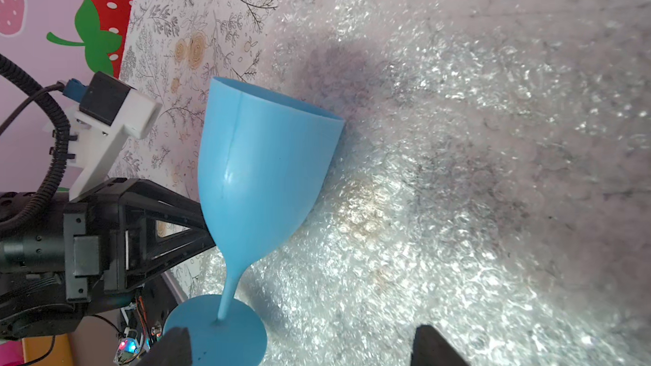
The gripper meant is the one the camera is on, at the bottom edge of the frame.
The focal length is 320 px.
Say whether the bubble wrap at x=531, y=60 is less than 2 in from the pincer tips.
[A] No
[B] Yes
[A]
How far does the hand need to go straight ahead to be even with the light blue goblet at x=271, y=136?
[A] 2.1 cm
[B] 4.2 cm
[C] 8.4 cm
[C]
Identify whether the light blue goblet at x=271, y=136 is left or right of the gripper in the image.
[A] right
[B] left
[B]
